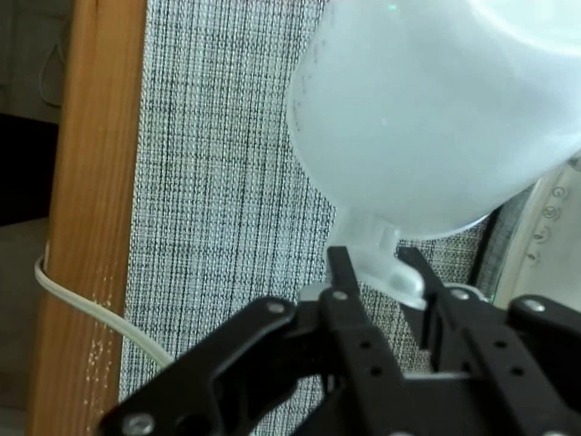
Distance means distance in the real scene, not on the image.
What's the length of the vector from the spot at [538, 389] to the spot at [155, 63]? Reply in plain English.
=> The spot at [155, 63] lies at a distance from the spot at [538, 389] of about 9.9 inches.
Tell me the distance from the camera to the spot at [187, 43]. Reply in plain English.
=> The picture puts the spot at [187, 43] at a depth of 10.3 inches.
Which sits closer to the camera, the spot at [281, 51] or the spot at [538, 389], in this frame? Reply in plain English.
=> Between the spot at [281, 51] and the spot at [538, 389], the one closer to the camera is the spot at [538, 389].
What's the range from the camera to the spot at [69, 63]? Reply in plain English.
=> From where the picture was taken, the spot at [69, 63] is about 10.3 inches away.
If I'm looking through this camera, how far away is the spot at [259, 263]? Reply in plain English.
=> From where the picture was taken, the spot at [259, 263] is about 11.0 inches away.
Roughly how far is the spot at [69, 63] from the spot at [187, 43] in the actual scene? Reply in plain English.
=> The vector from the spot at [69, 63] to the spot at [187, 43] has a length of 2.7 inches.
